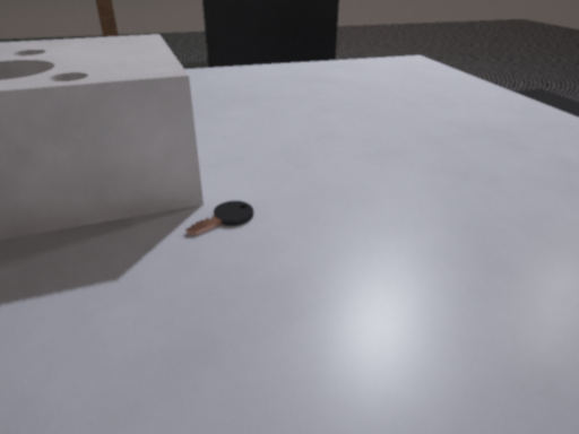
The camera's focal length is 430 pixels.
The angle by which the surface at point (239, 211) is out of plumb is 87 deg.
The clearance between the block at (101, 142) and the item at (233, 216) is 1.2 cm.
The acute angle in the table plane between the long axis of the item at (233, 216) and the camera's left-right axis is 60 deg.
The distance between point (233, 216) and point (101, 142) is 7.8 cm.
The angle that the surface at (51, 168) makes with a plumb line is 0 deg.
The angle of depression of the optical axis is 32 deg.
